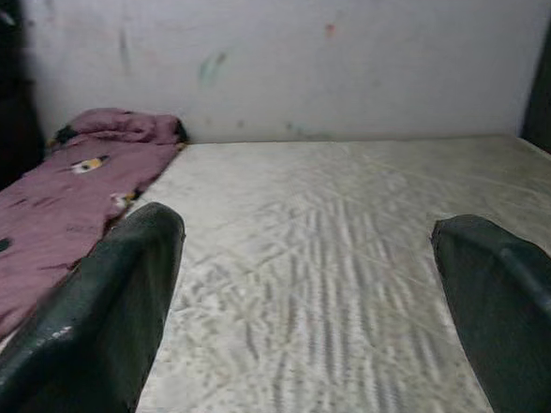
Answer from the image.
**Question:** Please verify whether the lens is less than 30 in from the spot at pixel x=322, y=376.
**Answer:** yes

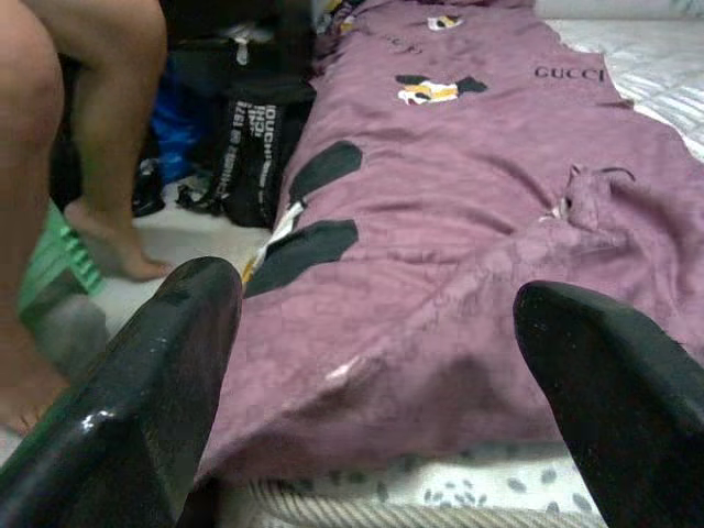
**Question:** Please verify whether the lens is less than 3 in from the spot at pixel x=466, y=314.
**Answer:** no

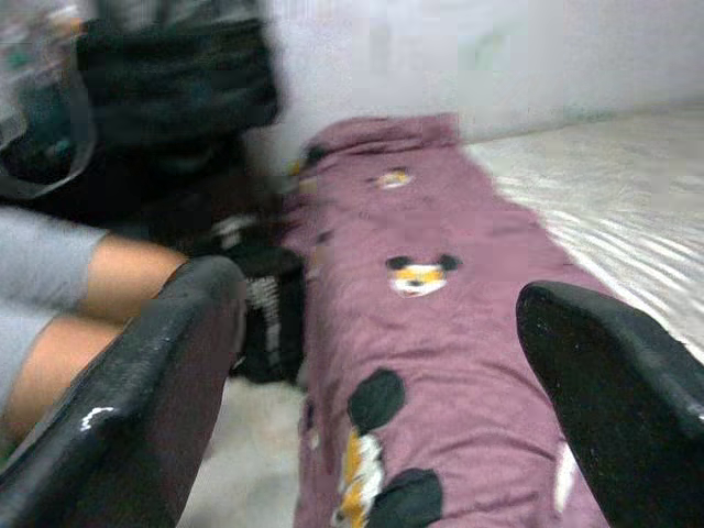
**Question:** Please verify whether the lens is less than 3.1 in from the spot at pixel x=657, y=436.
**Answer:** yes

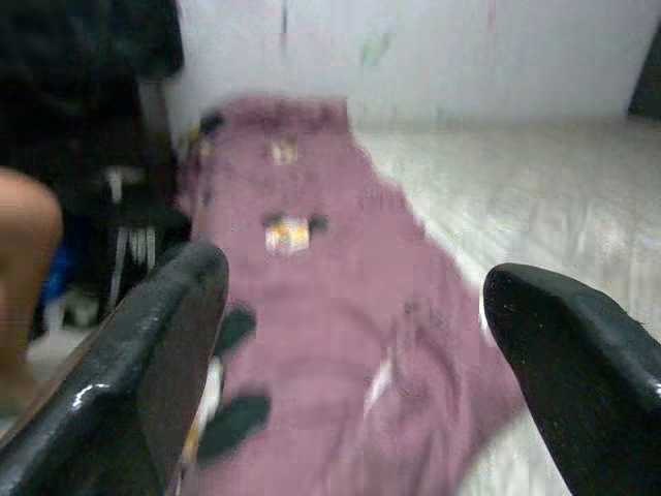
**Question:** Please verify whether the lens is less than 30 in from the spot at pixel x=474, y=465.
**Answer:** yes

